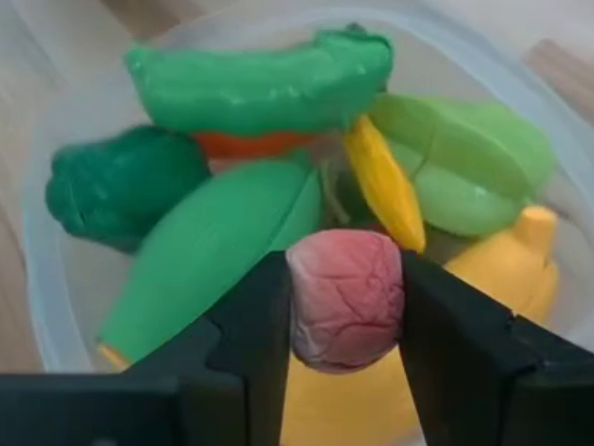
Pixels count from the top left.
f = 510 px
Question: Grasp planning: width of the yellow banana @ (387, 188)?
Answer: 0.013 m

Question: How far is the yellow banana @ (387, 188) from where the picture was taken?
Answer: 0.152 m

